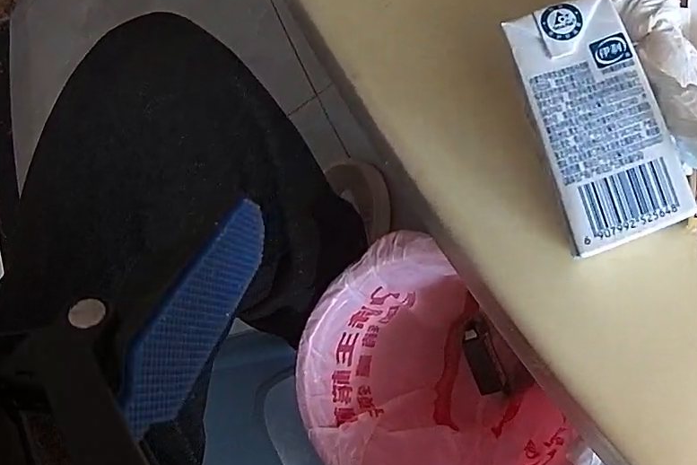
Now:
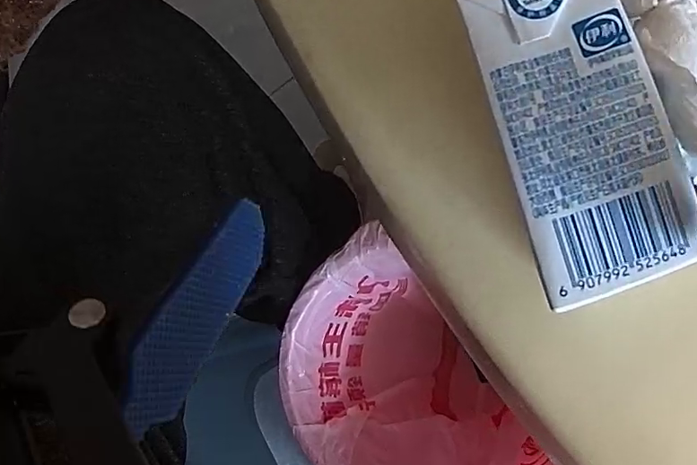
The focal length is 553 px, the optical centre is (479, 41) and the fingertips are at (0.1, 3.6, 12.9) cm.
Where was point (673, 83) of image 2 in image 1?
[663, 87]
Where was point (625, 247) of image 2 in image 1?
[632, 206]
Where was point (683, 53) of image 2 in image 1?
[671, 67]
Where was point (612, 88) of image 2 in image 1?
[619, 90]
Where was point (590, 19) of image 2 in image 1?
[602, 40]
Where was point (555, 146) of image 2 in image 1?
[579, 132]
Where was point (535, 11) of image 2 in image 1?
[562, 34]
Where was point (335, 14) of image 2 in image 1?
[379, 36]
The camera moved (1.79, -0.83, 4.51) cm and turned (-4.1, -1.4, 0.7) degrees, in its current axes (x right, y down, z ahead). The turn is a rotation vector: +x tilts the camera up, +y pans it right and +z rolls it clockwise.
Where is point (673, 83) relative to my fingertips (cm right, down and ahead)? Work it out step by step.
Same point in image 1: (663, 87)
Lens distortion: small
Corrected for the turn = (663, 87) rotated by (4.1, 1.4, -0.7) degrees = (678, 45)
Shift in y = 45 - 83 = -38 px
Pixels from centre = 45 - 41 = 4 px
Depth = (focal length * move down - pixels from centre * move ahead) / shift = (553 * (-0.83) - 4 * 4.51) / (-38) = (-458.99 - 18.04) / (-38) = -477.03 / (-38) = 12.6 cm
Right of the camera: about 4.6 cm
Down from the camera: about 1.0 cm
From the fingertips = (right, down, depth) - fingertips = (4.6, 1.0, 12.6) - (0.1, 3.6, 12.9) = (4.5, -2.6, -0.3) cm
Between the fingers? no
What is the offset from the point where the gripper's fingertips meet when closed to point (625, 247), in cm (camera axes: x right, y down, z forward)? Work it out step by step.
Same point in image 1: (632, 206)
Lens distortion: significant, but it mostly cancels in the depth
Corrected for the turn = (632, 206) rotated by (4.1, 1.4, -0.7) degrees = (645, 163)
Shift in y = 163 - 247 = -84 px
Pixels from centre = 163 - 41 = 122 px
Depth = (focal length * move down - pixels from centre * move ahead) / shift = (553 * (-0.83) - 122 * 4.51) / (-84) = (-458.99 - 550.22) / (-84) = -1009.21 / (-84) = 12.0 cm
Right of the camera: about 3.4 cm
Down from the camera: about 4.8 cm
From the fingertips = (right, down, depth) - fingertips = (3.4, 4.8, 12.0) - (0.1, 3.6, 12.9) = (3.3, 1.2, -0.9) cm
Between the fingers? maybe
